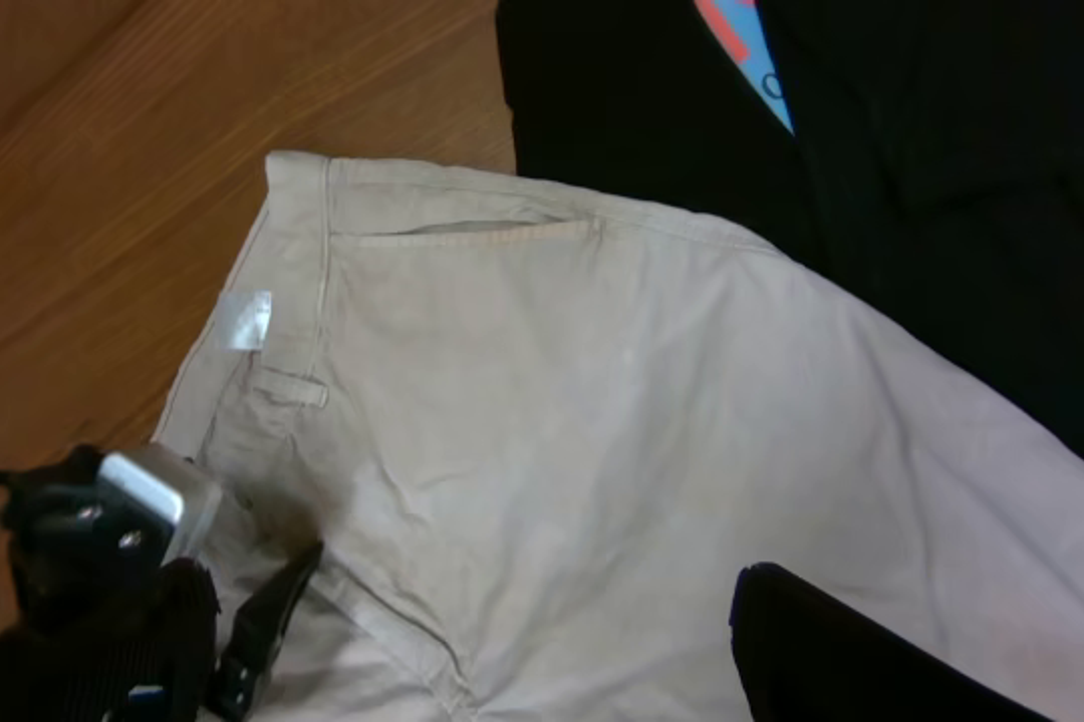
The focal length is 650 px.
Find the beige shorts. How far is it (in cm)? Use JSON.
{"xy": [573, 412], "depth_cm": 33.7}
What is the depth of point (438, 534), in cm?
35.7
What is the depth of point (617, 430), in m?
0.329
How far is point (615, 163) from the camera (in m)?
0.334
